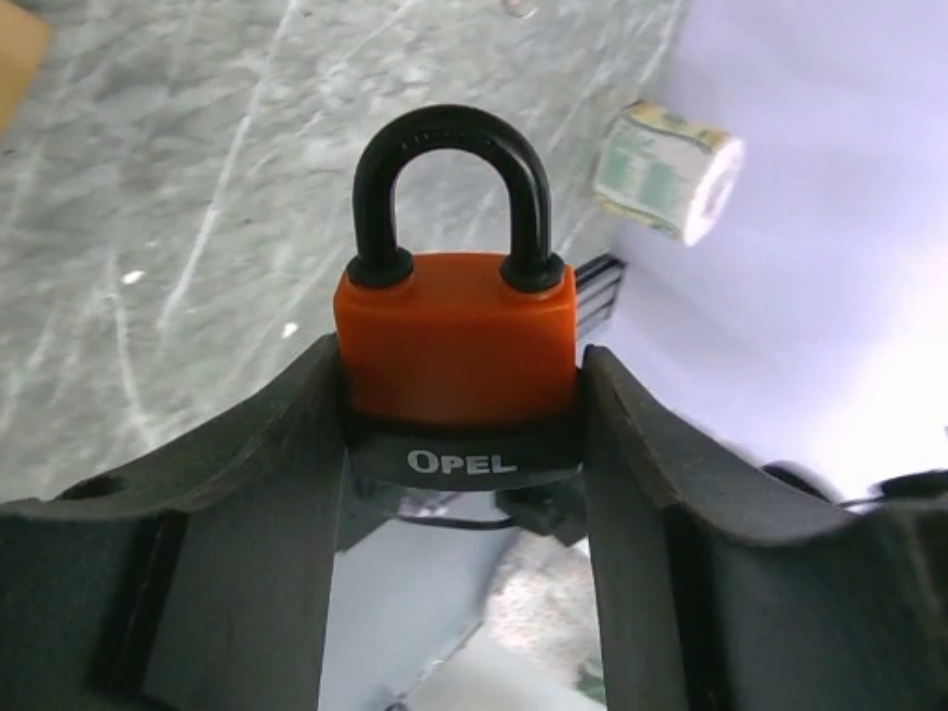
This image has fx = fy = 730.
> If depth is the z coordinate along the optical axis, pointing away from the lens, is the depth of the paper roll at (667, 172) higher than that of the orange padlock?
Yes
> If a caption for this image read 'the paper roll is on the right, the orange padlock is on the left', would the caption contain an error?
No
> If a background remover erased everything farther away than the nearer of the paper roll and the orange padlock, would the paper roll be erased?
Yes
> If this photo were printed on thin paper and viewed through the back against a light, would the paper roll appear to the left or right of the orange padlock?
Left
